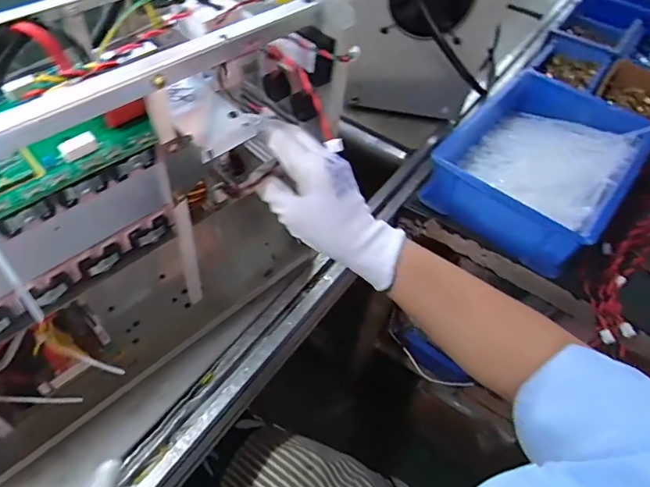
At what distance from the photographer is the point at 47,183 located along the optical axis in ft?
0.922

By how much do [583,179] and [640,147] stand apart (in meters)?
0.116

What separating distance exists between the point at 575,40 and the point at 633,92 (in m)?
0.140

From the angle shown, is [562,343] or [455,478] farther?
[455,478]

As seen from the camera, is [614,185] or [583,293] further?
[614,185]

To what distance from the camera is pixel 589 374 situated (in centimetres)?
34.1

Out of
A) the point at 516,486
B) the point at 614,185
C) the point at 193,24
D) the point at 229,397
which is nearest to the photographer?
the point at 516,486

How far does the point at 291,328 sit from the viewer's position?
0.530 meters

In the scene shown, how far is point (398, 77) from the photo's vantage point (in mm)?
750

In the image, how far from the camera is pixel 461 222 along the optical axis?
0.628 metres

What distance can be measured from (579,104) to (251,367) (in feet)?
2.062

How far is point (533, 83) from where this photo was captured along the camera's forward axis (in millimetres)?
760

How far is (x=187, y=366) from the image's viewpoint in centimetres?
48.4

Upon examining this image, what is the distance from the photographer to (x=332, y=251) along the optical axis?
39.7cm

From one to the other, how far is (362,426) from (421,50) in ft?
3.123

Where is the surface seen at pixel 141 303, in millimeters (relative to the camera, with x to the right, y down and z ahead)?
(-208, 68, 500)

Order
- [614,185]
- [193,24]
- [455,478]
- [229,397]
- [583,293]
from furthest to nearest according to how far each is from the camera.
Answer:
[455,478] > [614,185] > [583,293] > [229,397] > [193,24]

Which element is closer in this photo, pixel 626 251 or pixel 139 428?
pixel 139 428

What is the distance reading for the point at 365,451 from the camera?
122.2cm

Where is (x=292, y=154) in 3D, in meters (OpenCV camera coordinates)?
(-0.027, -0.074, 0.376)

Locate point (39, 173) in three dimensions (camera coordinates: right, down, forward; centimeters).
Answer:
(-18.8, -4.6, 28.5)

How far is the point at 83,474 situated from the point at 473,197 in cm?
52.0

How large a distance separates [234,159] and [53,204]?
314mm
